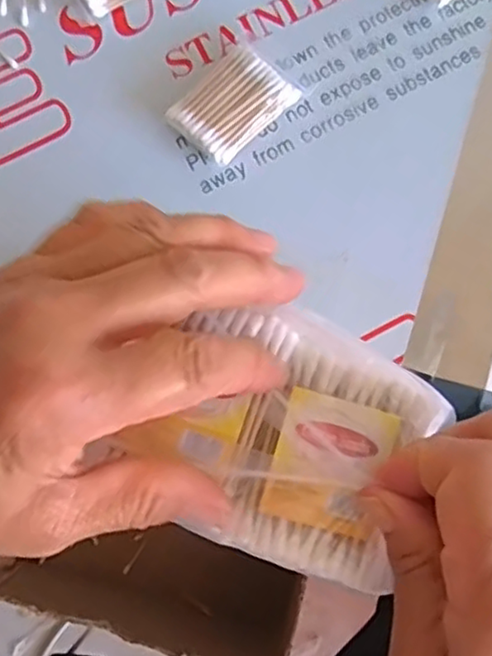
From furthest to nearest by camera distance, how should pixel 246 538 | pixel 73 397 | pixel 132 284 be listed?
pixel 246 538 > pixel 132 284 > pixel 73 397

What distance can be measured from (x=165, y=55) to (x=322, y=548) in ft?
1.223

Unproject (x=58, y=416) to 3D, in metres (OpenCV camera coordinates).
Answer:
(-0.048, 0.022, 0.169)

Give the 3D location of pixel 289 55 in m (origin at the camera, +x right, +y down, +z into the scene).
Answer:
(0.031, -0.194, 0.464)

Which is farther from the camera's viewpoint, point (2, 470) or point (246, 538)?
point (246, 538)

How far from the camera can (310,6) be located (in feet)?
1.541

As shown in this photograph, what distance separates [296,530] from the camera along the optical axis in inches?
8.78

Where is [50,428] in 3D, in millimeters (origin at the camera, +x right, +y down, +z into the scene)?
(-50, 26, 171)

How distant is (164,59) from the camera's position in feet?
1.531

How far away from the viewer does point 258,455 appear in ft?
0.746

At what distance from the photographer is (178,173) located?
45.7cm

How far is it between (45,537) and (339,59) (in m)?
0.391

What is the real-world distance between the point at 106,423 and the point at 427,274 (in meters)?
0.314

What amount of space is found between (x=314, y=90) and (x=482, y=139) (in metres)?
0.122

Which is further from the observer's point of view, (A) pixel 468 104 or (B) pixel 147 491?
(A) pixel 468 104

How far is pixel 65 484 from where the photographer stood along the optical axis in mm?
192

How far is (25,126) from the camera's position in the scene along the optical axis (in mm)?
464

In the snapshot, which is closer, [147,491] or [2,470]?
[2,470]

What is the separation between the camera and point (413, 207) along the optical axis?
44.8 centimetres

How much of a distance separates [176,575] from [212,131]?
56.7 cm

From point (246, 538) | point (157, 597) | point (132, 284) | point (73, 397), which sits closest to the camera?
point (73, 397)

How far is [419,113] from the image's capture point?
45.5 centimetres

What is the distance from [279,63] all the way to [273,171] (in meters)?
0.080
